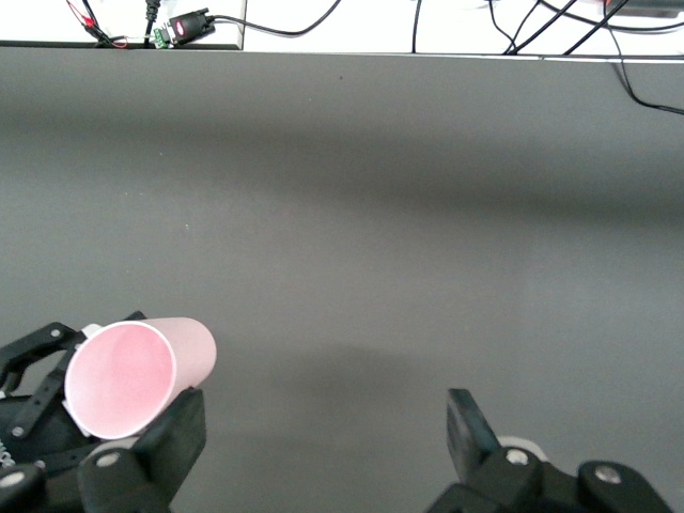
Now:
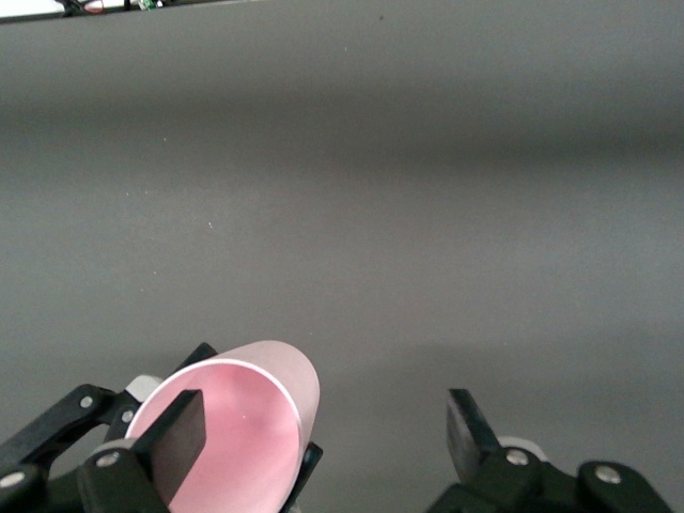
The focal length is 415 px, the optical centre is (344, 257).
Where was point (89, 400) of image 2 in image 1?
[57, 332]
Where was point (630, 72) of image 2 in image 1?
[530, 146]
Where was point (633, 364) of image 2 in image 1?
[503, 382]
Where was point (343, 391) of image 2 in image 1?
[272, 372]
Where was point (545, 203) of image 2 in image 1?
[450, 243]
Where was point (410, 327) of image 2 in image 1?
[331, 328]
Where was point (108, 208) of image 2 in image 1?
[109, 203]
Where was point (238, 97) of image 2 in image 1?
[221, 128]
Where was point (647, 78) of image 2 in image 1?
[543, 153]
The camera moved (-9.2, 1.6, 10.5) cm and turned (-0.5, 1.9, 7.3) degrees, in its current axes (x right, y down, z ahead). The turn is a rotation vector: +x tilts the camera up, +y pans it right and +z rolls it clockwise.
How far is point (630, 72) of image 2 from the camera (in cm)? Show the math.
In image 1: (530, 146)
Lens distortion: small
Without the rotation = (530, 146) rotated by (0.5, -1.9, -7.3) degrees = (499, 122)
Disparity in x = 499 - 630 = -131 px
Pixels from centre = 499 - 344 = 155 px
Depth = (focal length * move right - pixels from centre * move ahead) / disparity = (415 * (-9.2) - 155 * 10.5) / (-131) = (-3818 - 1627.5) / (-131) = -5445.5 / (-131) = 41.6 cm
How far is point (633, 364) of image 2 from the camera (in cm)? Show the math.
In image 1: (503, 382)
Lens distortion: small
Without the rotation = (503, 382) rotated by (0.5, -1.9, -7.3) degrees = (501, 357)
Disparity in x = 501 - 633 = -132 px
Pixels from centre = 501 - 344 = 157 px
Depth = (focal length * move right - pixels from centre * move ahead) / disparity = (415 * (-9.2) - 157 * 10.5) / (-132) = (-3818 - 1648.5) / (-132) = -5466.5 / (-132) = 41.4 cm
